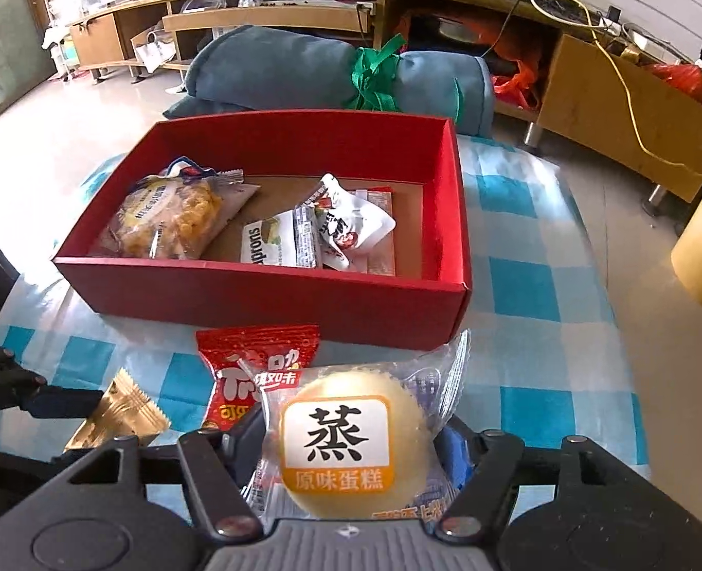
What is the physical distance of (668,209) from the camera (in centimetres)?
75.3

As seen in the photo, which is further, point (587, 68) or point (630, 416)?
point (587, 68)

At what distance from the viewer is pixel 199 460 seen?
0.243ft

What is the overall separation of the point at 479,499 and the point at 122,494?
6.7 centimetres

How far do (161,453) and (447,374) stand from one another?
8.8 centimetres

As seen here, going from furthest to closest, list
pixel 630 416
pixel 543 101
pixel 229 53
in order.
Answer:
pixel 543 101 > pixel 229 53 > pixel 630 416

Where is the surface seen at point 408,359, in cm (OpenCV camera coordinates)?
(3.6, 4.5, 23.4)

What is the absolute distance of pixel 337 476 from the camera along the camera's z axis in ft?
0.310

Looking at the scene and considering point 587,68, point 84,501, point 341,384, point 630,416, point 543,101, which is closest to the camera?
point 84,501

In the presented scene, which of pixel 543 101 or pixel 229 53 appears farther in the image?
pixel 543 101

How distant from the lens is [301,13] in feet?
2.379

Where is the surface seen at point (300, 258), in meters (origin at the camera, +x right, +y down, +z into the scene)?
(-0.033, -0.018, 0.251)

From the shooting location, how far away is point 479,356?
0.772 ft

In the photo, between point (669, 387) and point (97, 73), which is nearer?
point (669, 387)

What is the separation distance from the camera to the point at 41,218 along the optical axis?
77.0cm

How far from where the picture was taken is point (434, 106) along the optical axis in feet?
1.215

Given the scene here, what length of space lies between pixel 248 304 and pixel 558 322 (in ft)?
0.702

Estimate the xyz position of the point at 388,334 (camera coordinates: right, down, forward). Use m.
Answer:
(0.022, 0.029, 0.226)

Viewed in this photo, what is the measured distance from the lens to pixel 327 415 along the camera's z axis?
10.4cm

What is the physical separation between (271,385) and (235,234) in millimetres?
212

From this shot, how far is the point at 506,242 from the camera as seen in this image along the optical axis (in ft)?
0.967

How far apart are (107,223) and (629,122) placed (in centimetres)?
87.5

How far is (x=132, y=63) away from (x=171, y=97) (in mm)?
310
